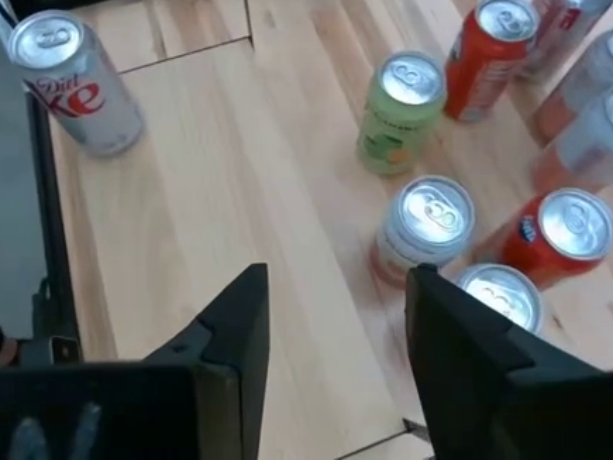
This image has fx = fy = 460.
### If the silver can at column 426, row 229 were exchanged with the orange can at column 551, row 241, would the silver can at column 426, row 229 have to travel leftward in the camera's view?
No

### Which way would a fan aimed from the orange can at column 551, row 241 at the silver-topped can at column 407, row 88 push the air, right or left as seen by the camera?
Left

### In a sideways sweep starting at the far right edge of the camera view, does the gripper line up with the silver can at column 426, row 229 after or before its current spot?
Before

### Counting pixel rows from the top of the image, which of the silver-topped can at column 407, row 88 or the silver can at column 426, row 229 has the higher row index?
The silver can

